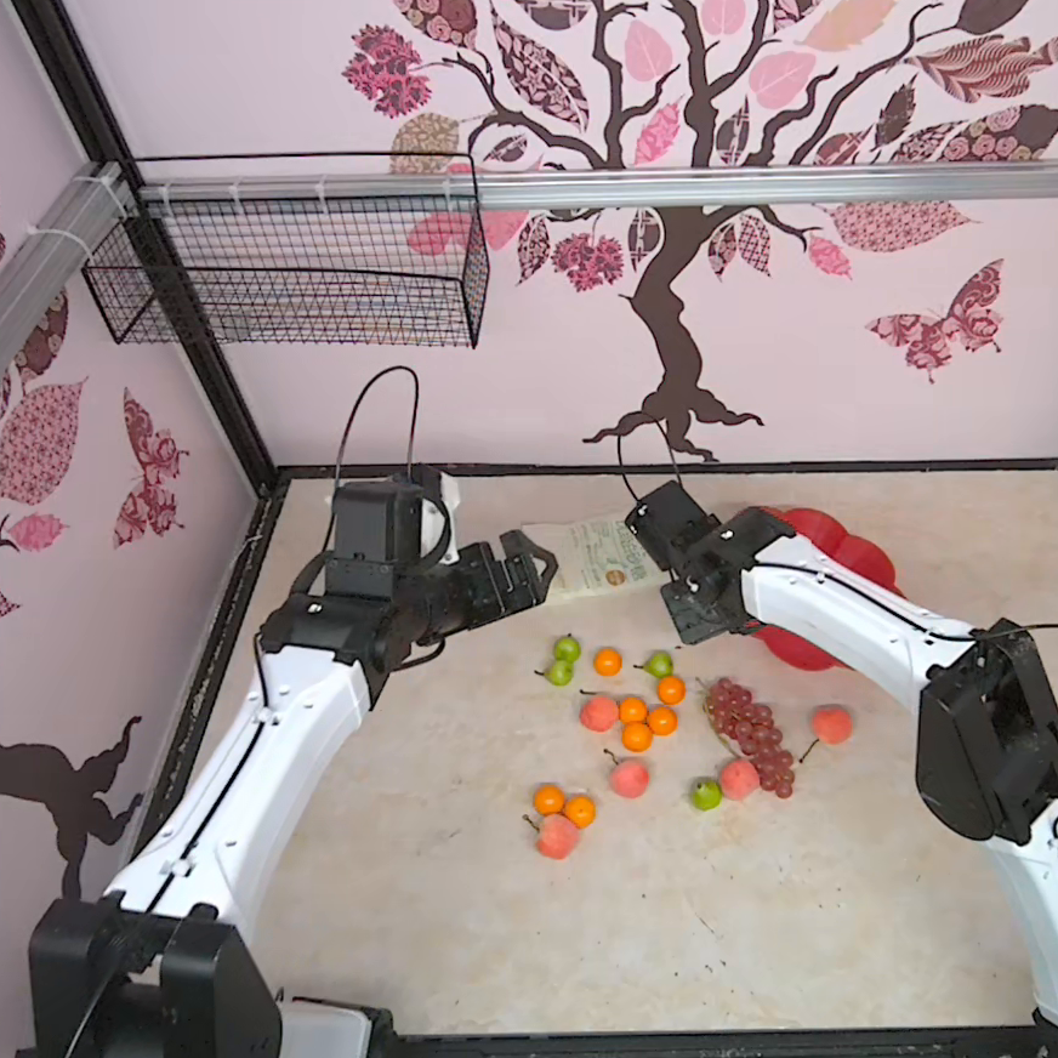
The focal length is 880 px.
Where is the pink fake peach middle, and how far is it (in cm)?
(629, 778), 90.6 cm
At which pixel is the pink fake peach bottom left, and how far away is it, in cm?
(557, 837), 86.7 cm
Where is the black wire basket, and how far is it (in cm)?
(165, 284), 97.5 cm
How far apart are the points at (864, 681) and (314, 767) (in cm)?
67.4
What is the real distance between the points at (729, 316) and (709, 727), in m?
0.512
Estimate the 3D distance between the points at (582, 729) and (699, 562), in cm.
34.0
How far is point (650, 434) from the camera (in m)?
1.238
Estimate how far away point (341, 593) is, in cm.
62.7
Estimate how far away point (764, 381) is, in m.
1.194
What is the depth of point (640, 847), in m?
0.901
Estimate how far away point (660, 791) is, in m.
0.937
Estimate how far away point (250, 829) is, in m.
0.458
